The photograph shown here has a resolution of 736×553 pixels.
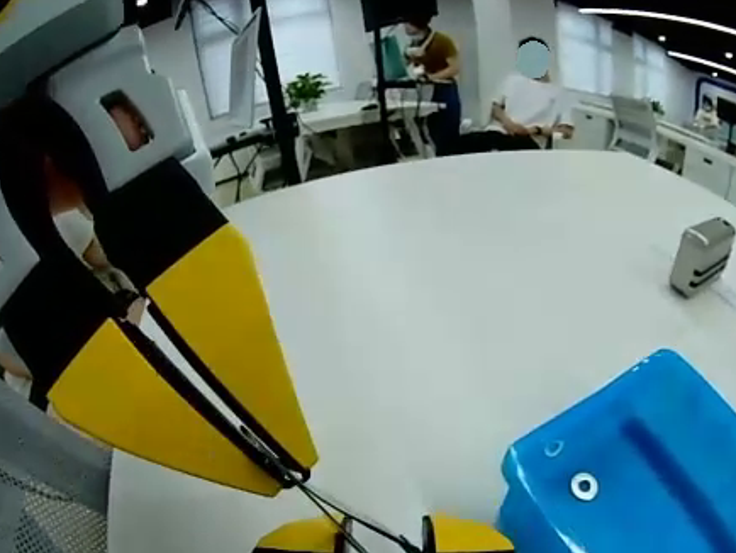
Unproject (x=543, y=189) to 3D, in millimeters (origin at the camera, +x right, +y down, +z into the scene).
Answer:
(269, -146, 504)

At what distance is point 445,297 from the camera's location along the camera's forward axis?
28.9 centimetres

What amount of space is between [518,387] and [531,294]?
0.105 metres

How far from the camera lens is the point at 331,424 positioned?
19.6 centimetres

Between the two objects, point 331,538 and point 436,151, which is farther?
point 436,151

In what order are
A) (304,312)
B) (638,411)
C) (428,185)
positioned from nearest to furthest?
(638,411)
(304,312)
(428,185)

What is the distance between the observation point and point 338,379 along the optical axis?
227mm

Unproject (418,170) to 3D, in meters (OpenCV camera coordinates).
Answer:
(0.087, -0.193, 0.622)

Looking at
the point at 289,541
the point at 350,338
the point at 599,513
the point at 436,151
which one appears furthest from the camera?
the point at 436,151

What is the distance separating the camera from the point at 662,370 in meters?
0.137

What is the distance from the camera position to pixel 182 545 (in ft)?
0.432

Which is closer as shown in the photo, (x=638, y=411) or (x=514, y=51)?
(x=638, y=411)

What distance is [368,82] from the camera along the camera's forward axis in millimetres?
3340

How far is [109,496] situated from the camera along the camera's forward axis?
0.156 m

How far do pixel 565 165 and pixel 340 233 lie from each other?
516 millimetres

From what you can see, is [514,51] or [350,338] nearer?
[350,338]

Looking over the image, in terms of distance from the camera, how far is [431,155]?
220.9cm

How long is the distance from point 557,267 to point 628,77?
515.8cm

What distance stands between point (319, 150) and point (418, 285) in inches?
96.54

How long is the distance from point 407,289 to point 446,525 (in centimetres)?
23.2

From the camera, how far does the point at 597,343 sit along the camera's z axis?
0.222 metres

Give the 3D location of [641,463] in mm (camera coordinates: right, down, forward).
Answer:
(152, 96, 134)

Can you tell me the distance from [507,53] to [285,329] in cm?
363.8
